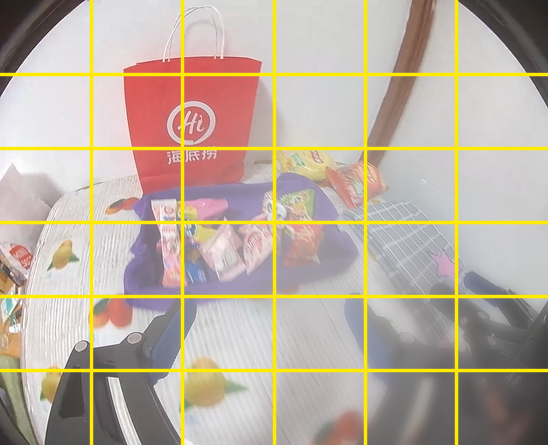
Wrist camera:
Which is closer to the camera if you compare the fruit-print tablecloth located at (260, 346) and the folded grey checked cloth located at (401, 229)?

fruit-print tablecloth

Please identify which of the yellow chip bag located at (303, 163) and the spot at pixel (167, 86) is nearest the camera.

spot at pixel (167, 86)

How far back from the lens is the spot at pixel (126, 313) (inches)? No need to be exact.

9

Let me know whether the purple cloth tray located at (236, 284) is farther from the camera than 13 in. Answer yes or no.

no

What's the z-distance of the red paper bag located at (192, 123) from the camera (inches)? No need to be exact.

12

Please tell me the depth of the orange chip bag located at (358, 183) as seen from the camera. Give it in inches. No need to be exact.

18

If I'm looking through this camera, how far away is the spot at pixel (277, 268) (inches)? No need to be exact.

13

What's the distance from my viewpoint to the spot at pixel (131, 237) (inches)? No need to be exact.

12

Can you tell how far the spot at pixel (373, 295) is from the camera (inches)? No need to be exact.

12

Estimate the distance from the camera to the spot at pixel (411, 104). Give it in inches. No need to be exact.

18

